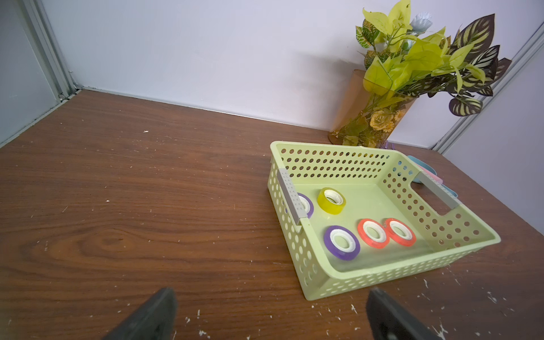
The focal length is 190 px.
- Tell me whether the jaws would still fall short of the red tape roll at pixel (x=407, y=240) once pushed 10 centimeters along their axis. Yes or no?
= yes
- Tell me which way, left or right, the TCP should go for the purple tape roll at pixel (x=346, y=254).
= right
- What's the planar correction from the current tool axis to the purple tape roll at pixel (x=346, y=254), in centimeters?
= right by 10.9, then down by 12.6
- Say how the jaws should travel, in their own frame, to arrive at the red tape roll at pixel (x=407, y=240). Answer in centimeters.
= right by 23.6, then down by 14.4, then forward by 19.4
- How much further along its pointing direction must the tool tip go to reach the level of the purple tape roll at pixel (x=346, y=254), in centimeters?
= 14.6
